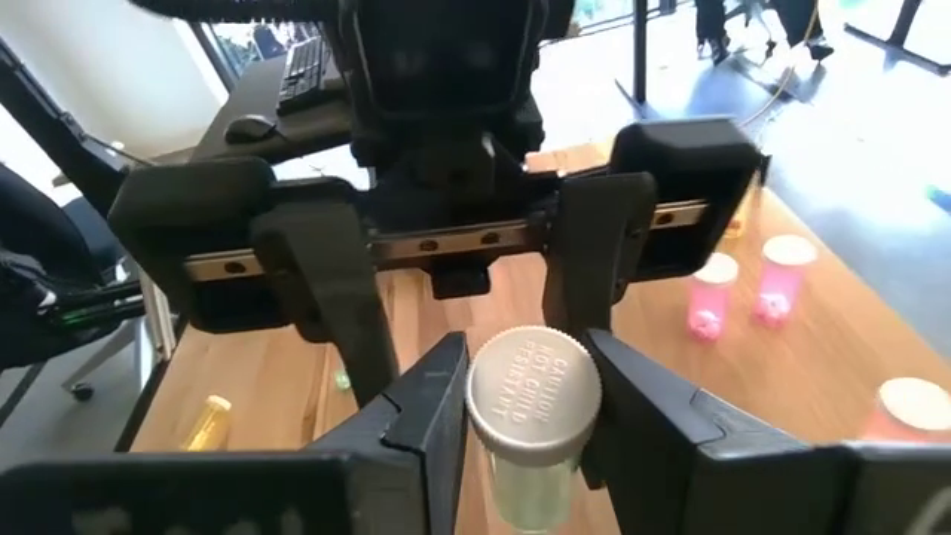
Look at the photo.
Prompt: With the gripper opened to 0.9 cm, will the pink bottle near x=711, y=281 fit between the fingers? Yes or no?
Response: no

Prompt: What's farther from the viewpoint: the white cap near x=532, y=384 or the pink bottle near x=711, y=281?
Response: the pink bottle

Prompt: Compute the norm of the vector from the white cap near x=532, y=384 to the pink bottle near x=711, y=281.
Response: 24.2 cm

